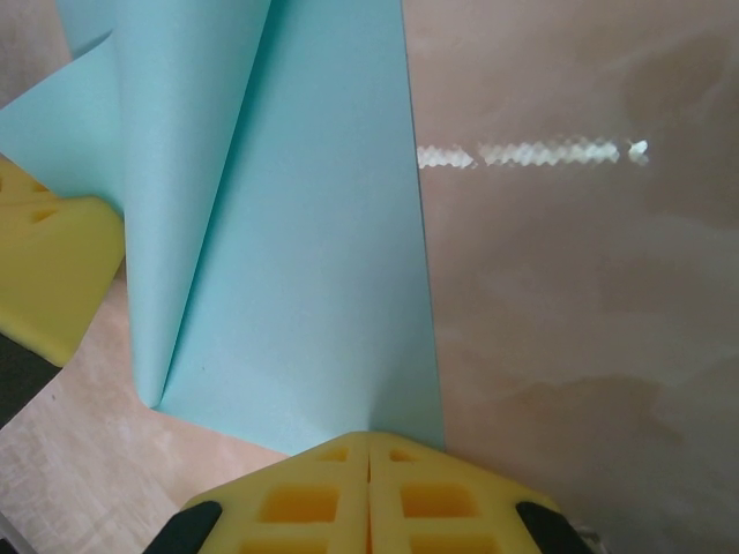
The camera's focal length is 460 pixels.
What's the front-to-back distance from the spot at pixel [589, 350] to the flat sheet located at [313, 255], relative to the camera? 2.2 centimeters
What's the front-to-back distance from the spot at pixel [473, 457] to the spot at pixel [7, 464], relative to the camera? 22.9 centimeters
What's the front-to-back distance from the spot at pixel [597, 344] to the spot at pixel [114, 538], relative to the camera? 15.3 centimeters
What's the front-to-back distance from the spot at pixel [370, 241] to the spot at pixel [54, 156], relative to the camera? 2.4 centimeters
